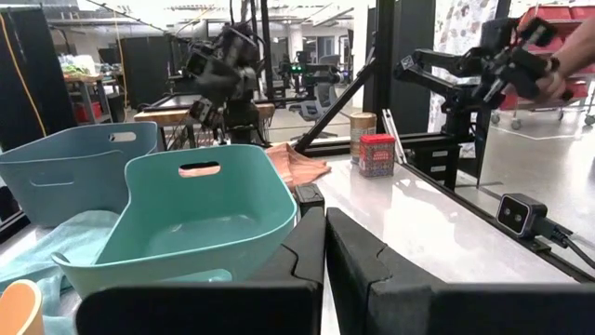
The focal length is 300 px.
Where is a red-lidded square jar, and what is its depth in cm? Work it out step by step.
Location: (376, 144)
Endpoints: (376, 135), (376, 176)
Apparent size = 176 - 135 = 41 px
Real size ≈ 8.6 cm
Depth = focal length · real size / apparent size = 300 · 8.6 / 41 = 62.9 cm
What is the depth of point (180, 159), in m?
0.444
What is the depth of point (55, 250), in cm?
40.3
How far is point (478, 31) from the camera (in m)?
2.393
